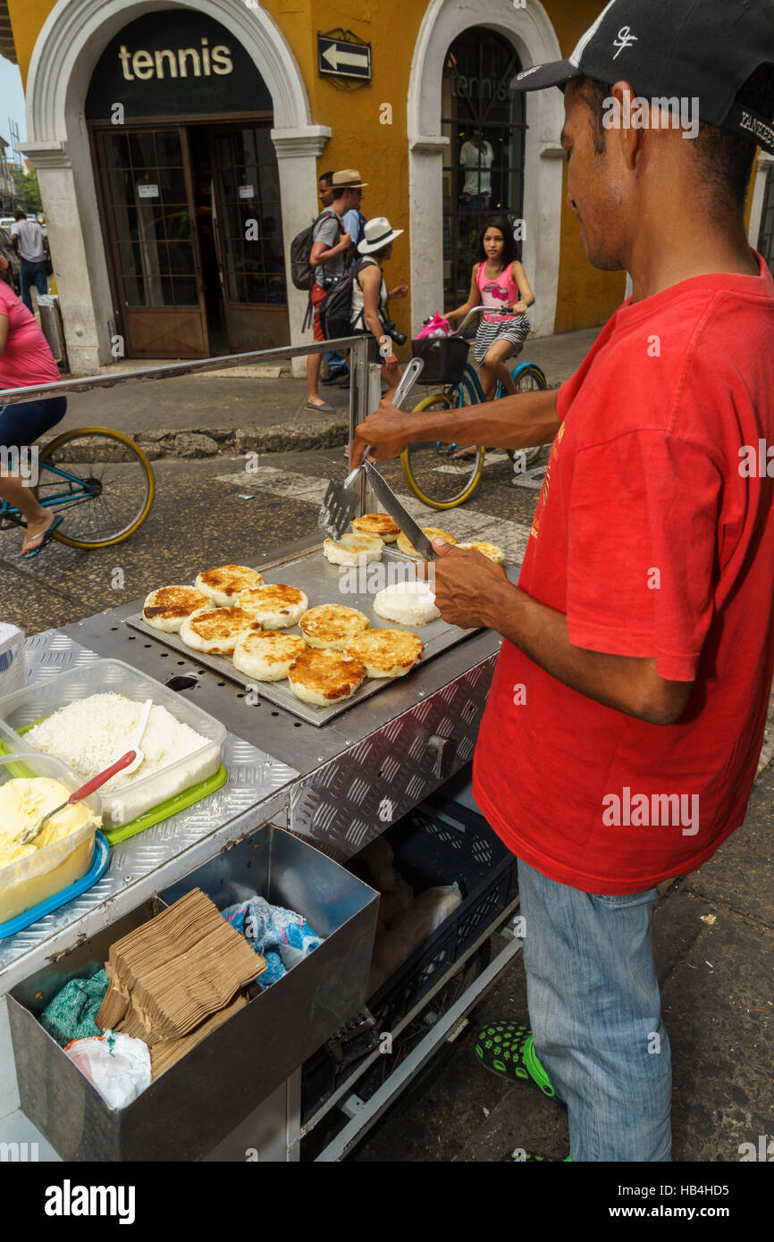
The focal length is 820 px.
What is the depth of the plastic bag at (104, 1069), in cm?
124.9
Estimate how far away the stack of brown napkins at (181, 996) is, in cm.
132.3
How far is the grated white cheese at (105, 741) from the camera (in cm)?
168.9
